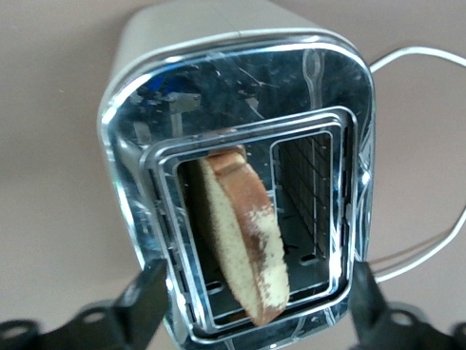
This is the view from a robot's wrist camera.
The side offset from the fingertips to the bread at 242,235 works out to 10 mm to the left.
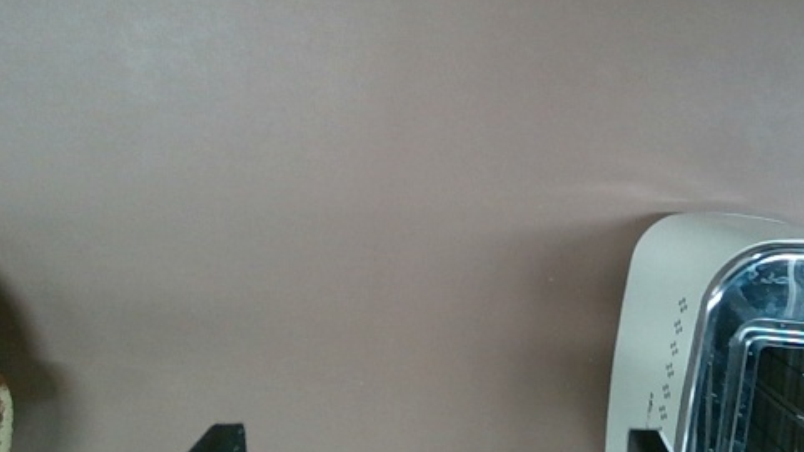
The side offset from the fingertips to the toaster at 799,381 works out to 193 mm to the right.
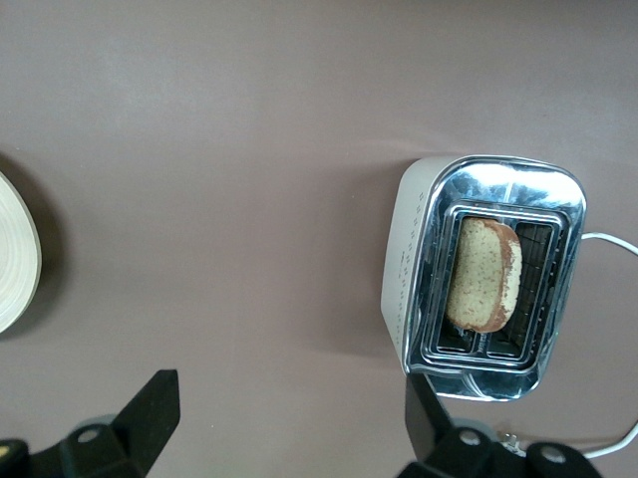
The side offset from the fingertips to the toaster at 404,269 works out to 101 mm to the right.
